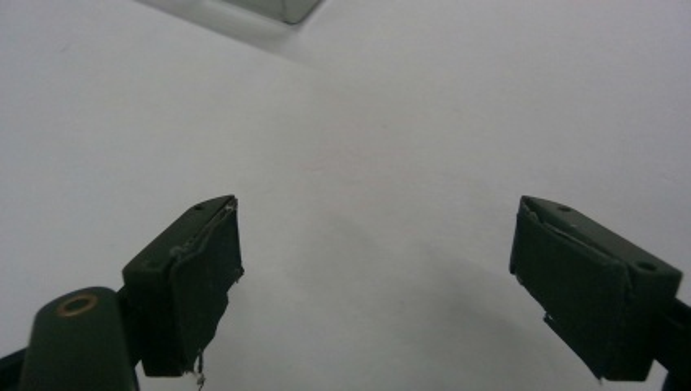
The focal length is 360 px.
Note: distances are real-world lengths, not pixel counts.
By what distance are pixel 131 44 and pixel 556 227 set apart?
0.665ft

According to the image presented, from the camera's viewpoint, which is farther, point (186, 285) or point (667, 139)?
point (667, 139)

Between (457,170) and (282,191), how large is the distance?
0.238 feet

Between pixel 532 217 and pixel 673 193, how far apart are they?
0.108 meters

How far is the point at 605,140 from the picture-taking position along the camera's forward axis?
15.5cm

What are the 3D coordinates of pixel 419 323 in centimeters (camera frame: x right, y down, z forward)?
(2.6, 4.4, 12.2)

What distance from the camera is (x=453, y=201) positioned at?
0.466 ft

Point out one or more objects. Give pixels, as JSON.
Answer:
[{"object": "box", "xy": [272, 7]}]

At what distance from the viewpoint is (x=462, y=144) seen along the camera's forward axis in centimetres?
15.3

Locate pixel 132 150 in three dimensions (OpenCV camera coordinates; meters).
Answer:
(-0.091, -0.019, 0.151)

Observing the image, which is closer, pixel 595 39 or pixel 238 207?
pixel 238 207

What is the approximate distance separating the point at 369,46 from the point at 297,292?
12.4cm

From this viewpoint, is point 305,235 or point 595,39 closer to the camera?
point 305,235

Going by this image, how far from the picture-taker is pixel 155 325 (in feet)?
0.209

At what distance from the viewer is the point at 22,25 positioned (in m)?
0.185

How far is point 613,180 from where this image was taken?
14.7 cm

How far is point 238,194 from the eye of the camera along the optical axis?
14.2 cm

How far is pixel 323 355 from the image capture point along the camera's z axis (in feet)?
0.385
